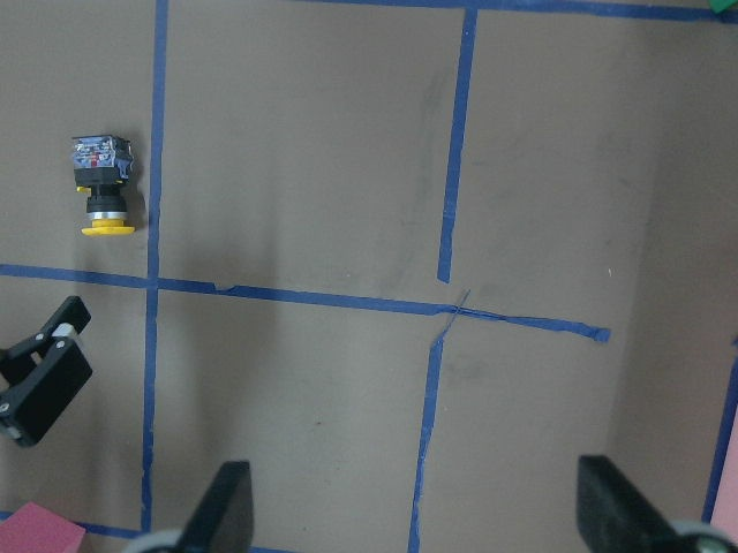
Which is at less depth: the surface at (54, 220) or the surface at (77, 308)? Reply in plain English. Weighing the surface at (54, 220) against the surface at (77, 308) for camera distance, the nearer is the surface at (77, 308).
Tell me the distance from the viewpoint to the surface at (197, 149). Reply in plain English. Measured from the camera, the surface at (197, 149) is 429 mm away.
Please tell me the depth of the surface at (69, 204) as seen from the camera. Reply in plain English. Relative to the camera, the surface at (69, 204) sits at a depth of 447 mm.
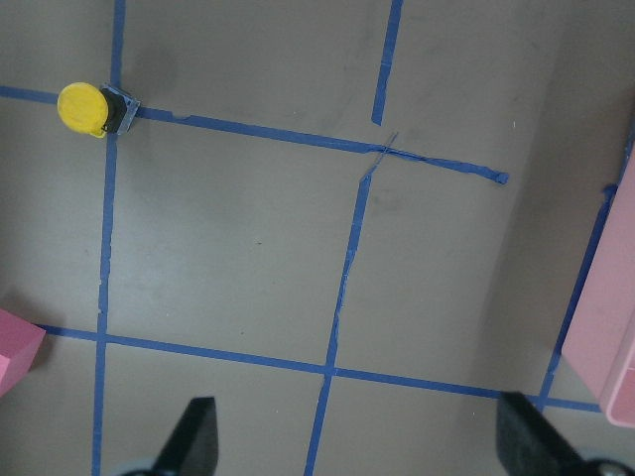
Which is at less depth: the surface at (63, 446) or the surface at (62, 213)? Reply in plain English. Weighing the surface at (63, 446) against the surface at (62, 213) for camera distance, the nearer is the surface at (62, 213).
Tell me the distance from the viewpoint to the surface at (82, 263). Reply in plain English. Measured from the camera, the surface at (82, 263) is 463 mm away.
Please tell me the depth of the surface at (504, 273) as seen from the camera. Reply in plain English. Relative to the camera, the surface at (504, 273) sits at a depth of 465 mm.
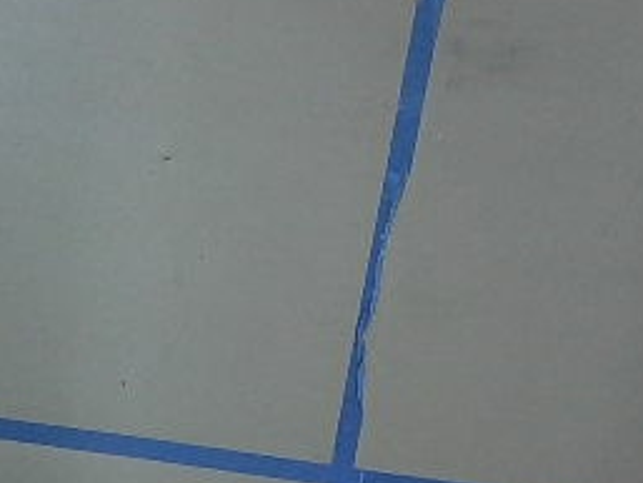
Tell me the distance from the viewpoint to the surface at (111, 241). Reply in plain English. Measured from the camera, the surface at (111, 241) is 470 mm away.
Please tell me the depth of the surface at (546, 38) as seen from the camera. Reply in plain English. Relative to the camera, the surface at (546, 38) sits at a depth of 443 mm.
